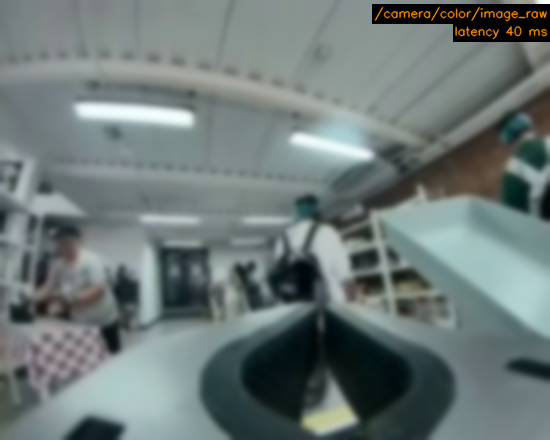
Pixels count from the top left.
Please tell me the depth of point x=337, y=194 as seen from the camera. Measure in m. 4.16 m
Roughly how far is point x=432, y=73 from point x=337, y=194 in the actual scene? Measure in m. 2.88 m
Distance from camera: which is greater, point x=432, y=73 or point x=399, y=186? point x=399, y=186
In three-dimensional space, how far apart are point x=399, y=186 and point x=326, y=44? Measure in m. 2.92 m
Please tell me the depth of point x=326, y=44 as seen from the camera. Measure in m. 1.43 m
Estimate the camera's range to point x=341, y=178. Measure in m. 3.79 m
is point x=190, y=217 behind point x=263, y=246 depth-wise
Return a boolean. false
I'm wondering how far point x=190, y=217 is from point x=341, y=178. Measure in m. 3.32 m
